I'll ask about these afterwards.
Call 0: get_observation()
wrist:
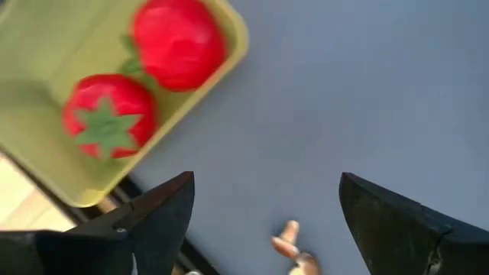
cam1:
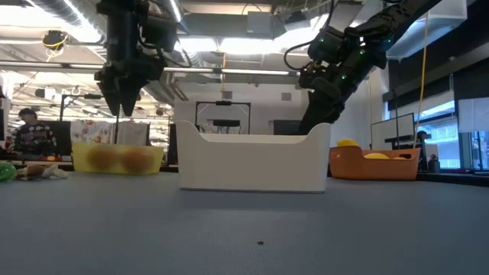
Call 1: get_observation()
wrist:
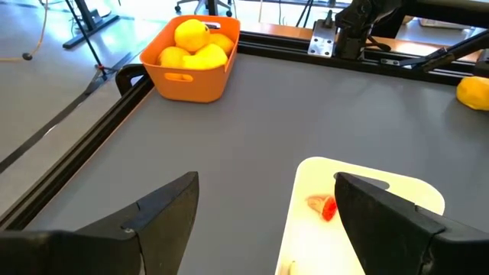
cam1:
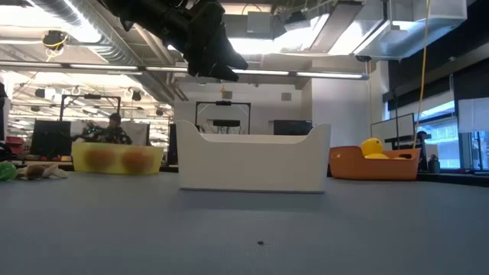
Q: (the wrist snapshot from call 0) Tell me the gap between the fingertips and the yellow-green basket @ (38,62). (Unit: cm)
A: 24.9 centimetres
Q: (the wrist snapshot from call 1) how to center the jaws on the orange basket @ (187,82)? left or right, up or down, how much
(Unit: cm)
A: 11.1 centimetres left, 0.5 centimetres up
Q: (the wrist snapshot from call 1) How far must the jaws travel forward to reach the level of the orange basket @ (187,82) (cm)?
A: 32.5 centimetres
